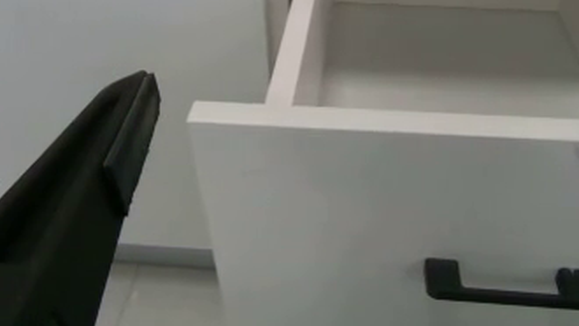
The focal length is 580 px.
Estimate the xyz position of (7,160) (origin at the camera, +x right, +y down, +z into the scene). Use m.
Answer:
(-0.312, -0.004, 0.678)

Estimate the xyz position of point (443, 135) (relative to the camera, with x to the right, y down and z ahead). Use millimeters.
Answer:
(75, -13, 275)

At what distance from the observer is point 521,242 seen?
1.058 ft

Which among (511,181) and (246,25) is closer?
(511,181)

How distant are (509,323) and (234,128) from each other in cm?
22.9

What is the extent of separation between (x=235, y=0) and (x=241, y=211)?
10.05 inches

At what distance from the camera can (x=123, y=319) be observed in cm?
78.9

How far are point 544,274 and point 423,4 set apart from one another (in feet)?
1.382

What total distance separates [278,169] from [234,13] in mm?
266

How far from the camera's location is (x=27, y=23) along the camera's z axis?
1.841 feet

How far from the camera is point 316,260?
1.161 ft

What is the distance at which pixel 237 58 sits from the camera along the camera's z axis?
0.557 metres

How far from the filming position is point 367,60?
2.024ft

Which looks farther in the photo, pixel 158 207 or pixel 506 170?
pixel 158 207

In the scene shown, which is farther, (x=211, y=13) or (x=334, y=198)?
(x=211, y=13)

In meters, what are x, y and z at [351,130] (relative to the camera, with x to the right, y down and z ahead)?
(0.031, -0.016, 0.280)

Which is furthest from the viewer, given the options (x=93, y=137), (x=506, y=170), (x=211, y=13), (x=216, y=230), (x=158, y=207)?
(x=158, y=207)

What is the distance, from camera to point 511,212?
1.002ft

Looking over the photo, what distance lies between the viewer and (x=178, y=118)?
0.612 metres

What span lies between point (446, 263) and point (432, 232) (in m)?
0.026

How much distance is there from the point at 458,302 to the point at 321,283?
88 mm

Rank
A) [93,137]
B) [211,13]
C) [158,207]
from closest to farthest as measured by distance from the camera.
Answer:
[93,137], [211,13], [158,207]

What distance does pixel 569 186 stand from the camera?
287 mm
